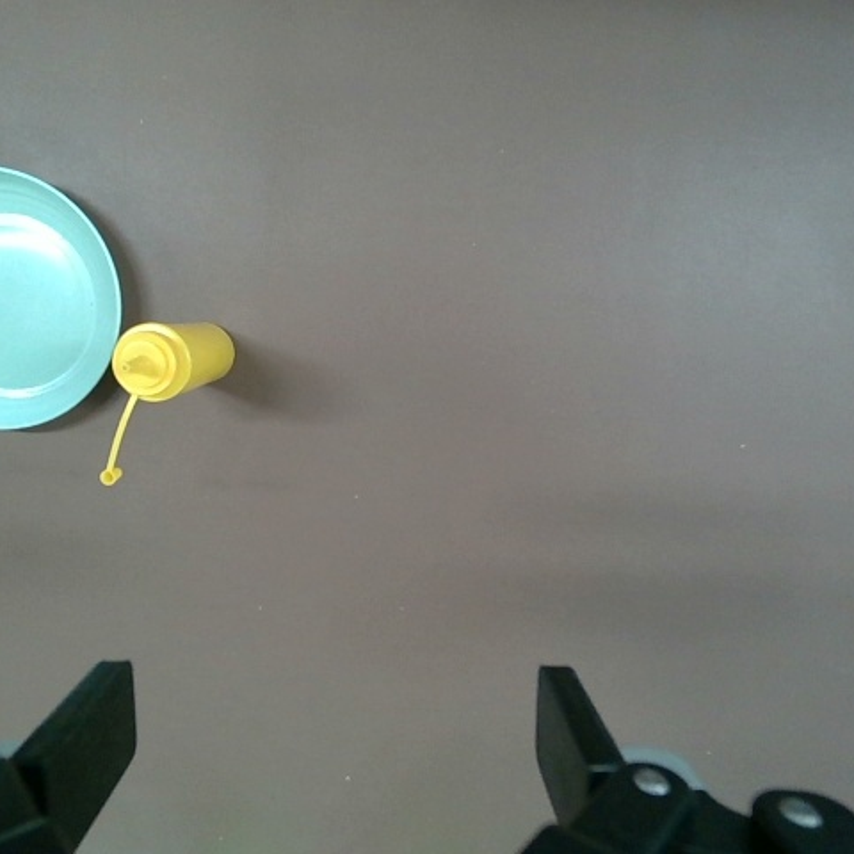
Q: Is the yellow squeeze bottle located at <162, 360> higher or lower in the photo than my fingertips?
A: In the photo, the yellow squeeze bottle located at <162, 360> appears higher than the fingertips.
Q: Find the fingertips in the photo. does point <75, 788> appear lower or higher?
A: In the photo, point <75, 788> appears lower than the fingertips.
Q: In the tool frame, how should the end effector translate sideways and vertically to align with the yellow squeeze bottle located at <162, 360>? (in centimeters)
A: The sideways and vertical offset from the gripper's axis to the yellow squeeze bottle located at <162, 360> is 12 centimeters left and 7 centimeters up.
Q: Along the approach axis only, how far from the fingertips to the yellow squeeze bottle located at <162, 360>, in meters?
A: Only counting the approach direction, the yellow squeeze bottle located at <162, 360> is forward of the fingertip plane by 0.26 meters.
